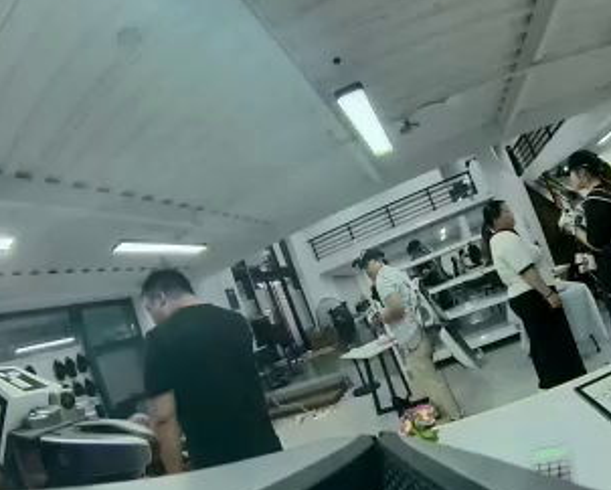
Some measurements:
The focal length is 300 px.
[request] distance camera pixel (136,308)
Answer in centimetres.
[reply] 498.7 centimetres
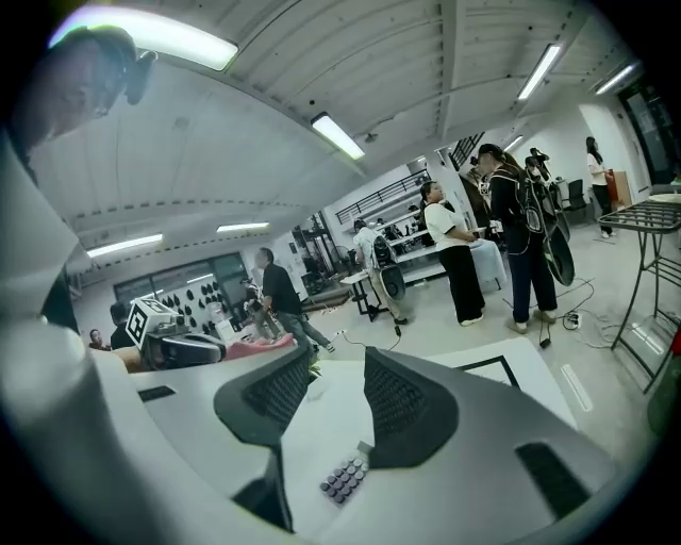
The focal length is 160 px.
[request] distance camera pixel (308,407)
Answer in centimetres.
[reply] 41.8 centimetres
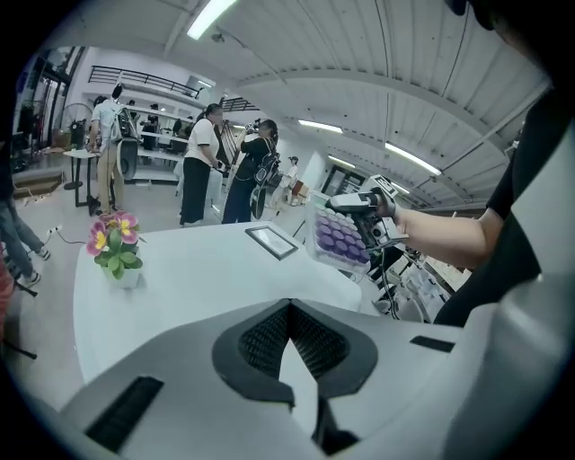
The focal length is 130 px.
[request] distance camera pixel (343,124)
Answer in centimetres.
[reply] 295.5 centimetres
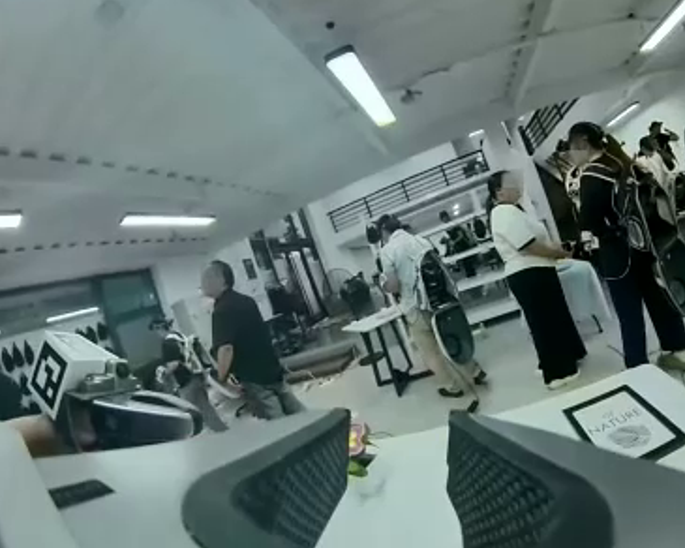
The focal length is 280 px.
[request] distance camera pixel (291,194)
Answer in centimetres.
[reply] 466.6 centimetres
